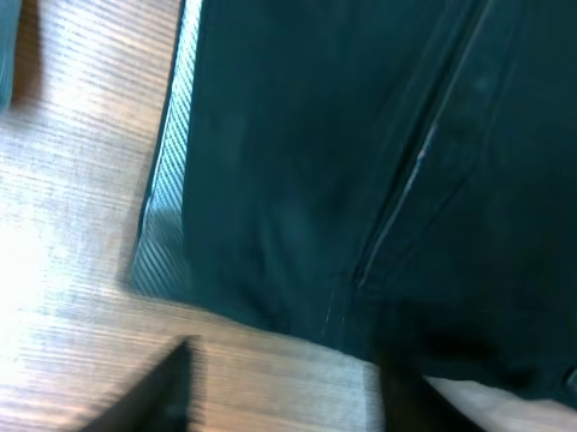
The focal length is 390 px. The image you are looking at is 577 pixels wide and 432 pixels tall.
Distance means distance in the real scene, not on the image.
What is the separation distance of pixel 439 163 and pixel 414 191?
0.64 inches

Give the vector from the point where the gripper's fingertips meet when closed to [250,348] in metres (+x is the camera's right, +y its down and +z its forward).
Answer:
(-0.018, 0.032, 0.099)

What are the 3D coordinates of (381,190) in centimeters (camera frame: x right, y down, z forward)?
(4.1, -1.1, 17.4)

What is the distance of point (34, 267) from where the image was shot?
6.36 inches

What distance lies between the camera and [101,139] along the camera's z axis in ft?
0.49

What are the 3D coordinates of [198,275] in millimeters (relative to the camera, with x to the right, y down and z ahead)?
(-40, 27, 175)

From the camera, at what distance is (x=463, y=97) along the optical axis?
16.5 centimetres

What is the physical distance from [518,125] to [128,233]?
0.18 metres

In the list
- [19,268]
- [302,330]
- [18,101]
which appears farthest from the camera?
[302,330]

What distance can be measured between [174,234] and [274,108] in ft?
0.22

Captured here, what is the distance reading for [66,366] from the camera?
0.18 meters

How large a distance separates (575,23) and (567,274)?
0.13m

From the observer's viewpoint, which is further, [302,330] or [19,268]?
[302,330]

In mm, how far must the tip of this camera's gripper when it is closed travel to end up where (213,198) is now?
85

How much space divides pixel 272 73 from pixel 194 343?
12.8cm

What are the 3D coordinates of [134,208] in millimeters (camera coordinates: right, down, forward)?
(-64, -3, 161)

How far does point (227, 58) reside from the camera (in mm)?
146

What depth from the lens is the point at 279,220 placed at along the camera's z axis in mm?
170

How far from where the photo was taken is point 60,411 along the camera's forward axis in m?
0.19

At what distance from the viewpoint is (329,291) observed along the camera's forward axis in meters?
0.19

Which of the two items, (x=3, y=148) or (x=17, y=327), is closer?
(x=3, y=148)

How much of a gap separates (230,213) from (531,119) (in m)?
0.14

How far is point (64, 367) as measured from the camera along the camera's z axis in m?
0.18

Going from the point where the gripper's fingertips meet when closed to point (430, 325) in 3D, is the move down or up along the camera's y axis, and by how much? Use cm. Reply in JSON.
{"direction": "down", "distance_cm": 2.4}

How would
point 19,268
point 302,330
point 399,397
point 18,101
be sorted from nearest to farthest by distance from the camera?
point 399,397 < point 18,101 < point 19,268 < point 302,330

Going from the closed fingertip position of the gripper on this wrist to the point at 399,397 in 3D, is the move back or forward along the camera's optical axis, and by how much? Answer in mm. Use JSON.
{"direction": "back", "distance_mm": 28}
